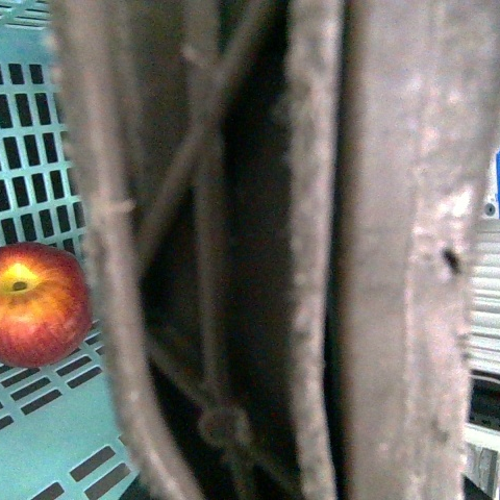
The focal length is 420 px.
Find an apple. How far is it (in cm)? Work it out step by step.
Pixel: (23, 309)
Edge pixels: (3, 247), (43, 365)
Size in pixels = √((43 - 3)² + (365 - 247)²) = 125 px
Physical size ≈ 6.9 cm
Depth = focal length · physical size / size in pixels = 420 · 6.9 / 125 = 23.2 cm
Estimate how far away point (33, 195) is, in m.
0.276
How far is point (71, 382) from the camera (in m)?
0.251
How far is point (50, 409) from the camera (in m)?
0.234
